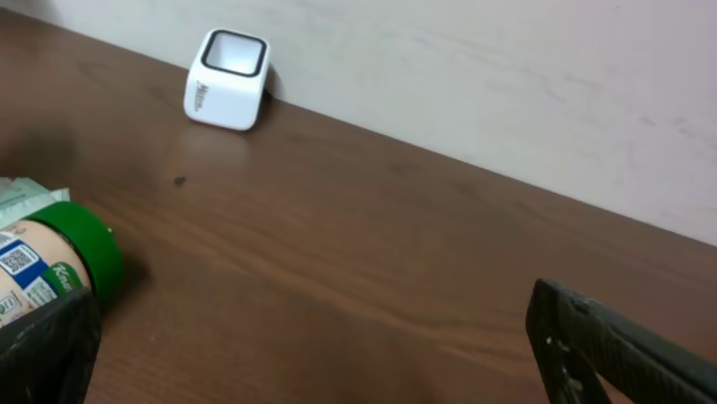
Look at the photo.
<question>At what distance from the camera does the jar appear, in m?</question>
<answer>0.221 metres.</answer>
<question>How far sideways must you move the gripper to be aligned with the jar, in m?</question>
<answer>Left: 0.133 metres.</answer>
